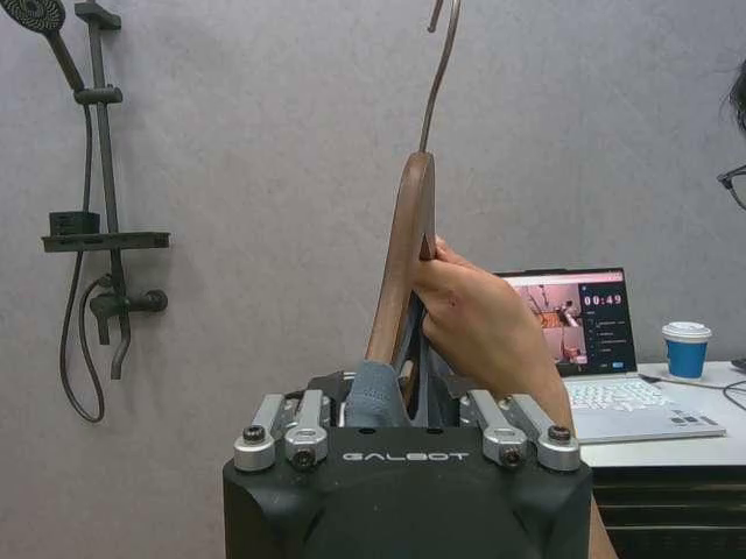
Prompt: camera to the blue paper cup distance pls
Report lengths in centimetres. Reply in plain English.
Response: Relative to the camera, the blue paper cup sits at a depth of 97.6 cm.

Prompt: Give me a length estimate for the blue paper cup. Report lengths in centimetres. Reply in plain English.
Response: The length of the blue paper cup is about 12.4 cm.

Prompt: What's the distance to the laptop from the camera position? Report lengths in centimetres. Reply in plain English.
Response: The distance between the lens and the laptop is 98.2 cm.

